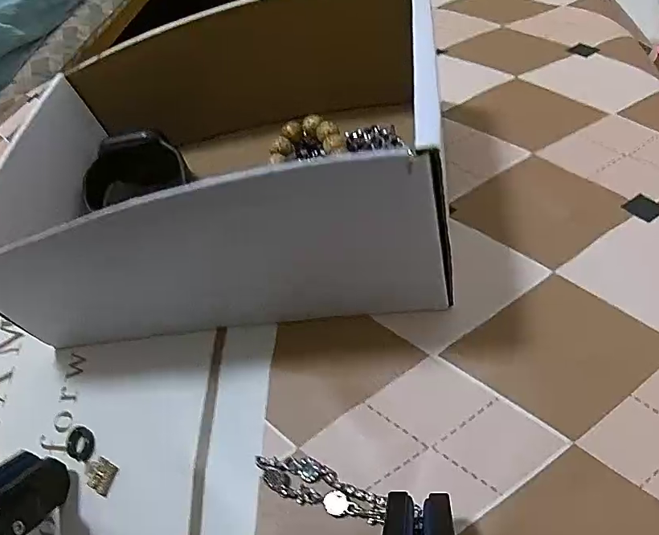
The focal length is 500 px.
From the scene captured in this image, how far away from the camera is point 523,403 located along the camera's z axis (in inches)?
5.28

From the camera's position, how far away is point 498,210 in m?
0.18

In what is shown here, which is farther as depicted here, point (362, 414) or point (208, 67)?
point (208, 67)

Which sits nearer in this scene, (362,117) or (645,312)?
(645,312)

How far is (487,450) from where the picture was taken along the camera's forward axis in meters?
0.13

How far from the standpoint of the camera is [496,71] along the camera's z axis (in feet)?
0.76

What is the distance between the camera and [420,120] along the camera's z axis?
109mm

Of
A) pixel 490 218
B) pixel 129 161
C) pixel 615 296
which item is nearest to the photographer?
pixel 615 296

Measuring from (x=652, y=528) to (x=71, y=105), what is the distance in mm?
296

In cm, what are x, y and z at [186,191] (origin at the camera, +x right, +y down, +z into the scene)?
(-3.5, -2.0, 11.9)

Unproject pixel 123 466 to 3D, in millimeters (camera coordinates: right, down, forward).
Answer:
(-79, 67, 161)

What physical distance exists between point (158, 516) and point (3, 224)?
5.34 inches

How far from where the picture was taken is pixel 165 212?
12.5cm

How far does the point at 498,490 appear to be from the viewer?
0.399 feet

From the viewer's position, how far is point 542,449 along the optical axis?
0.12m

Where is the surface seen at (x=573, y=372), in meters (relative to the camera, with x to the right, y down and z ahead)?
(0.074, 0.030, 0.135)

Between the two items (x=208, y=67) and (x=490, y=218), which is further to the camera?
(x=208, y=67)

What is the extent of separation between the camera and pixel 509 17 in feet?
0.86

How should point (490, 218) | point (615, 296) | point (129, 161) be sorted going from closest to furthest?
point (615, 296)
point (490, 218)
point (129, 161)

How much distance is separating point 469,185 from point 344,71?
0.265 feet

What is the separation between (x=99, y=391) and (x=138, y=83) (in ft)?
0.48

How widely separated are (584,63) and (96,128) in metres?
0.25
